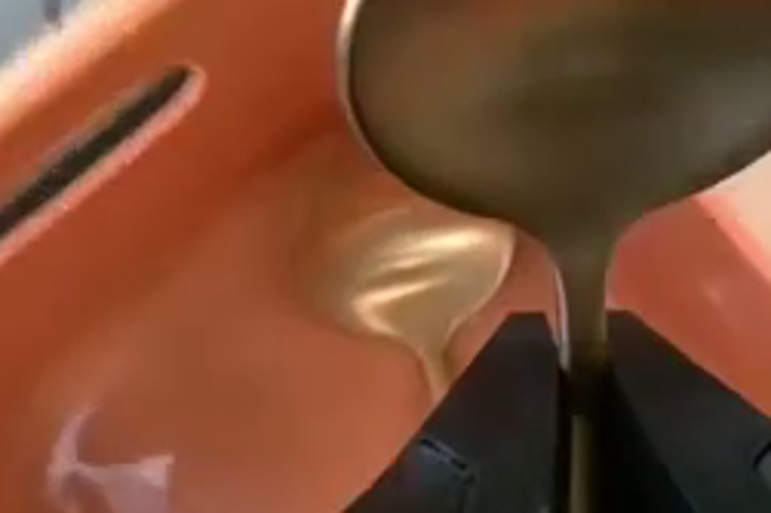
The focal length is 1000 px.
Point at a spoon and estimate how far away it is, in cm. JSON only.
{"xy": [403, 259], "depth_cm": 17.6}
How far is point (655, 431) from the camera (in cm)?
7.6
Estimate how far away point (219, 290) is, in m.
0.180
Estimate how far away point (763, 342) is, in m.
0.153
